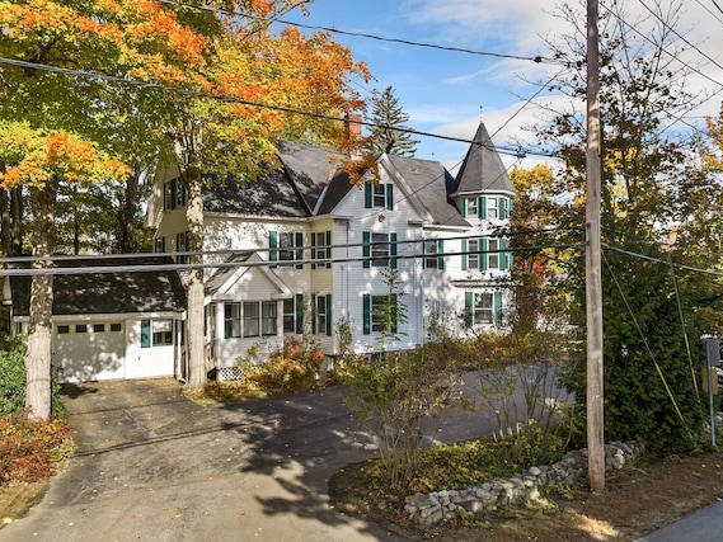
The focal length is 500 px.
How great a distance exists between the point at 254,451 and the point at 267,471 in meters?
1.36

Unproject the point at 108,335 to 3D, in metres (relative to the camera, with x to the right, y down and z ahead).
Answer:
(-10.13, 2.59, 19.62)

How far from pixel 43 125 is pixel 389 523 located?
10.5 m

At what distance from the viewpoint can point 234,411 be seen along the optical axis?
50.8 feet

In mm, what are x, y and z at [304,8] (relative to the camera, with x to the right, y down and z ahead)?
(-1947, -8910, 16820)

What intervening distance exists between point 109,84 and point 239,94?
125 inches

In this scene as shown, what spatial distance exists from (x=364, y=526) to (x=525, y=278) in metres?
8.55

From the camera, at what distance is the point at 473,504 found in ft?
28.8

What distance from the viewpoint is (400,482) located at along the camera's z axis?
9.71 m

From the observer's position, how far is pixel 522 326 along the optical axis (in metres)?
13.2

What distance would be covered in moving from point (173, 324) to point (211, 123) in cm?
969

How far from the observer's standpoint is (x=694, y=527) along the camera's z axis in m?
8.51

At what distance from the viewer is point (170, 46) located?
1104cm

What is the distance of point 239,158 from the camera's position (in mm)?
16609

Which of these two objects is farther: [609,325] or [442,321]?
[442,321]

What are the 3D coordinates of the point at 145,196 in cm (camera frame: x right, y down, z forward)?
(-1468, -509, 3335)

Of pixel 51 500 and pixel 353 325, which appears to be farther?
pixel 353 325

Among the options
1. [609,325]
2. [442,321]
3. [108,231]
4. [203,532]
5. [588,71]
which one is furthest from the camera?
[108,231]

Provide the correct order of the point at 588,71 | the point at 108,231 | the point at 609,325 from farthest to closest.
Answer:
the point at 108,231, the point at 609,325, the point at 588,71

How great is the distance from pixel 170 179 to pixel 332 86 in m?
10.9

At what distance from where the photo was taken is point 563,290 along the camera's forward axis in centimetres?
1369

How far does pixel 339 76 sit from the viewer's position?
1742 centimetres

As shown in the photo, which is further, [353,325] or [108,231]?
[108,231]
